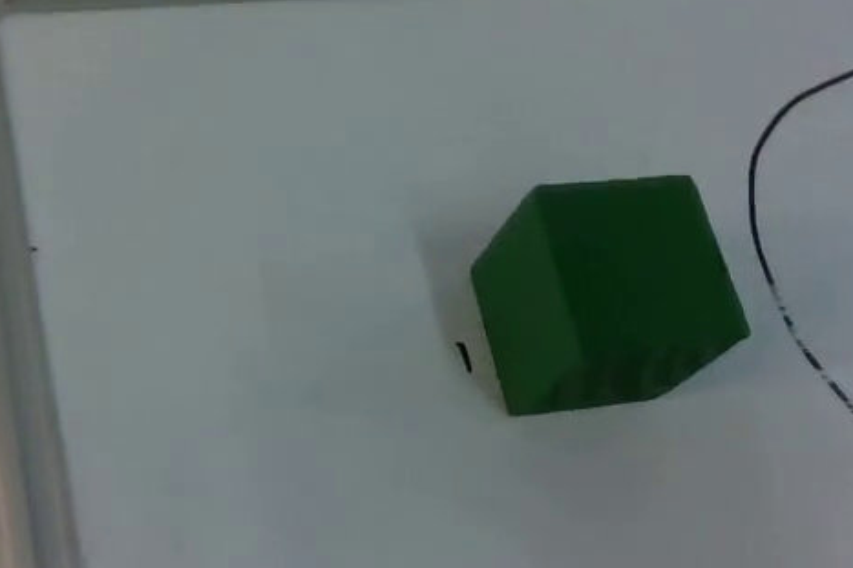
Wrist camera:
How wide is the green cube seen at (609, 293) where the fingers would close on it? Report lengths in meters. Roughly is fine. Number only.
0.07
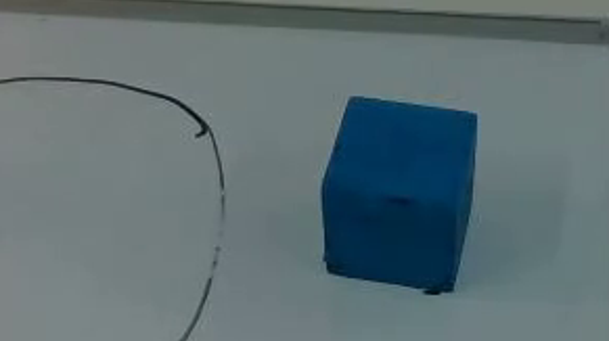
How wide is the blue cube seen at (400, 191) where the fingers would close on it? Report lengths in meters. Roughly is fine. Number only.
0.05
